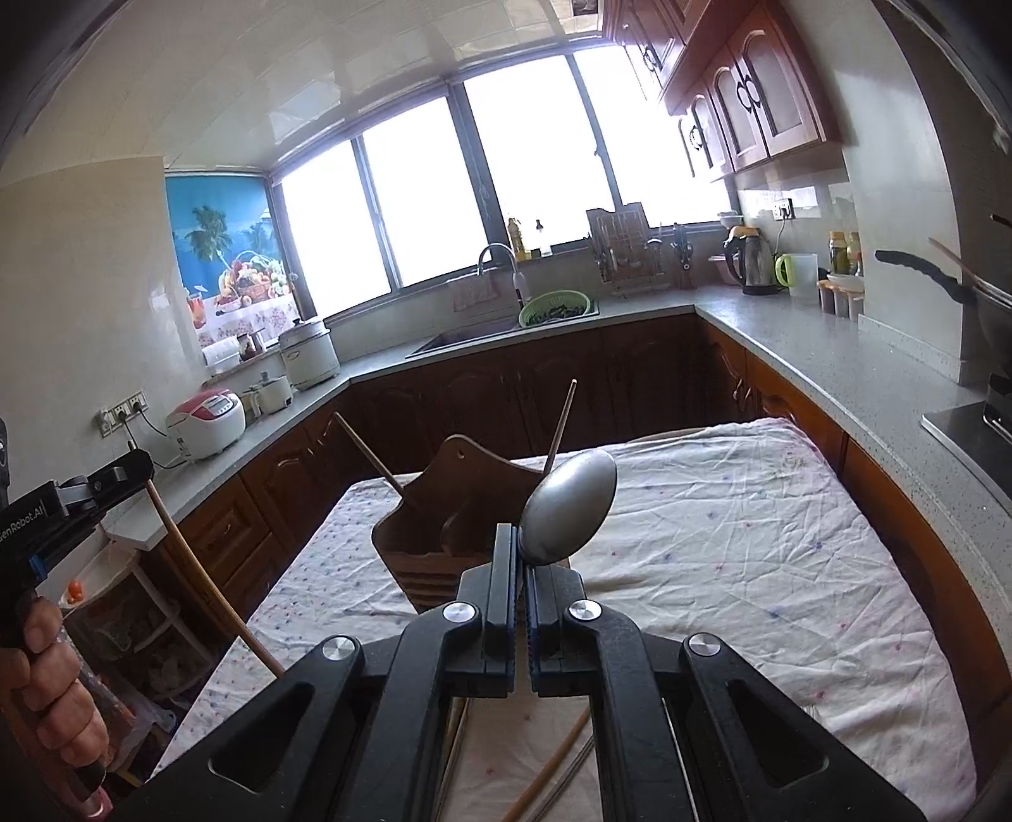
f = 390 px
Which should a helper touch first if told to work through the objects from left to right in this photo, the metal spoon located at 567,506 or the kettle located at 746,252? the metal spoon
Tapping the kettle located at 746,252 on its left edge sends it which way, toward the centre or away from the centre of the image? away from the centre
